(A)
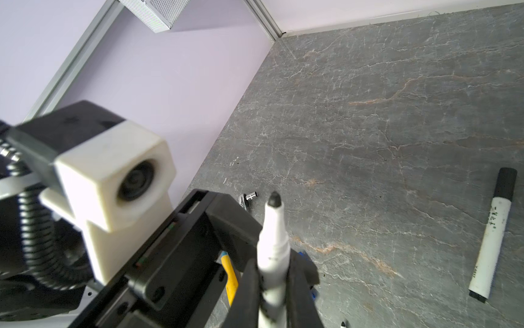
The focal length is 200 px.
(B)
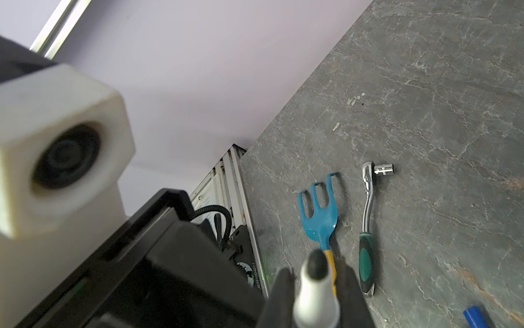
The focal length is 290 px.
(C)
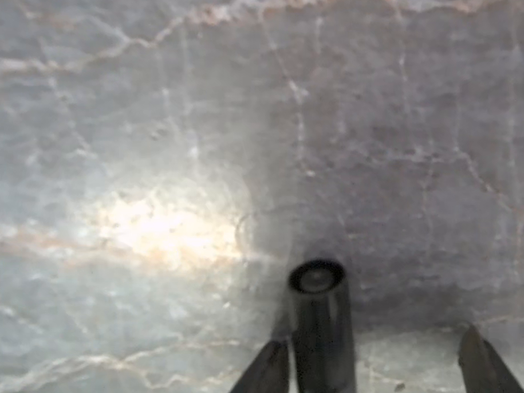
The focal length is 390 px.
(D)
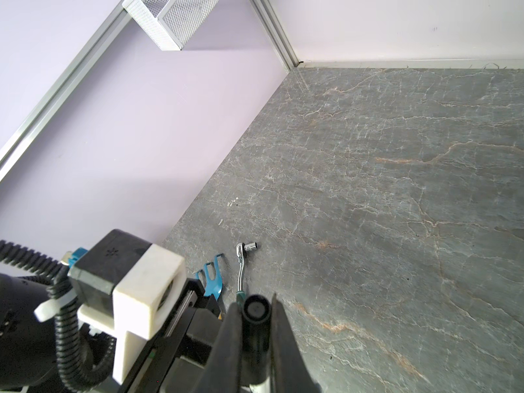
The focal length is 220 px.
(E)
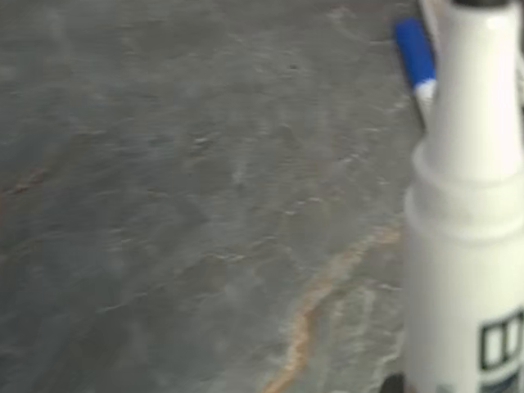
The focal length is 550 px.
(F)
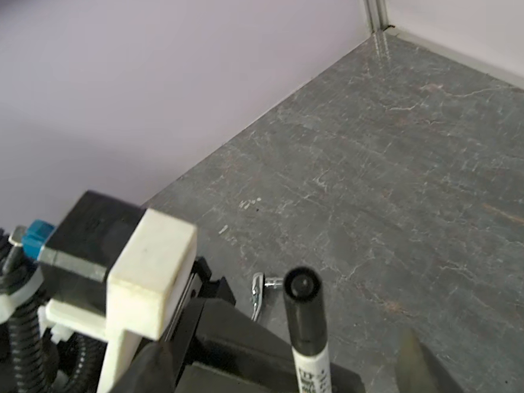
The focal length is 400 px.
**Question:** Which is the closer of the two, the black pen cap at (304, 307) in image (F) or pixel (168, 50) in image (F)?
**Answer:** black pen cap at (304, 307) in image (F)

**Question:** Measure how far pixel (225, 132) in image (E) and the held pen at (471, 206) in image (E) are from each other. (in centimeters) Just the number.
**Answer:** 19.8

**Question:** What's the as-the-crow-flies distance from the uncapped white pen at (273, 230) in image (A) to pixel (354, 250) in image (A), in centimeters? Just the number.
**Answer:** 27.2

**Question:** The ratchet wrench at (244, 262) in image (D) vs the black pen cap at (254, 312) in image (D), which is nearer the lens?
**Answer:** black pen cap

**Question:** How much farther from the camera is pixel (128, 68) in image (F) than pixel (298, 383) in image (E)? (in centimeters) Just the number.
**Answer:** 41.2

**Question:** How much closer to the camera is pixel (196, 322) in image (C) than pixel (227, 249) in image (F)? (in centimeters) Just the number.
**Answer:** 49.9

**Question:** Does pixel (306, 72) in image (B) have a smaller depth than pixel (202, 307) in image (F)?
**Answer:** no

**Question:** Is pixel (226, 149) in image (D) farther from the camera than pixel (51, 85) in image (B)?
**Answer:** yes

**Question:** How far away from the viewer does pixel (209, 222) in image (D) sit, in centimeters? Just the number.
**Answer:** 57.8

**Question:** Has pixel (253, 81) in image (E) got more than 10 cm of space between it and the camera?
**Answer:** yes

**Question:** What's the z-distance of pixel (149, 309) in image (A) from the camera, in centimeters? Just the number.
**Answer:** 11.6

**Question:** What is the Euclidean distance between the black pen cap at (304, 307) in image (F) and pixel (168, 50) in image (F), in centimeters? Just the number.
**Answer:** 60.5

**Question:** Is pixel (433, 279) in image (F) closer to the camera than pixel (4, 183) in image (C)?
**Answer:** no

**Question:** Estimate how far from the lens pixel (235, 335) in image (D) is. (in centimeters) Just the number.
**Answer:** 7.2

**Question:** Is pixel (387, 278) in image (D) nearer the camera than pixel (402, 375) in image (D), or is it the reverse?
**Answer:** pixel (402, 375) in image (D)

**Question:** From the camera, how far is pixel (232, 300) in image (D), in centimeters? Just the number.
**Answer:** 43.1

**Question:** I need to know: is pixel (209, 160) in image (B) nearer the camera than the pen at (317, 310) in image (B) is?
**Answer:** no

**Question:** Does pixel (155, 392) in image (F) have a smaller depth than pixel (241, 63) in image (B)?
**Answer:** yes

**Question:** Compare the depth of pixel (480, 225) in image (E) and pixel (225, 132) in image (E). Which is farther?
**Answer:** pixel (225, 132) in image (E)

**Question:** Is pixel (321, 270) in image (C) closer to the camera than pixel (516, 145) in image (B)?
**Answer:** yes

